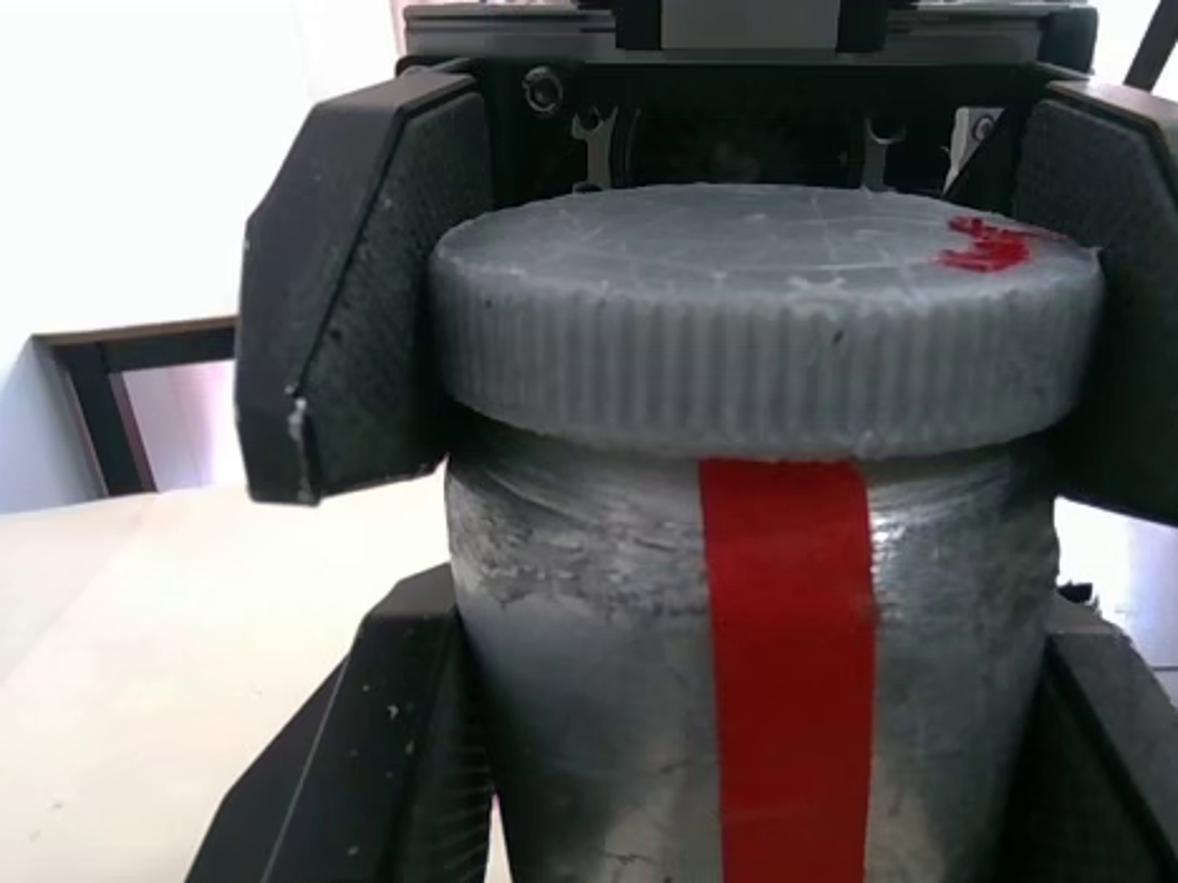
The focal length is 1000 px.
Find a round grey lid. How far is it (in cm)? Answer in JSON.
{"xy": [742, 321], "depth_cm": 5.5}
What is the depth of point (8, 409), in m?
1.022
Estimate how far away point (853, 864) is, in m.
0.067
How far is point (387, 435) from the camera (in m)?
0.063
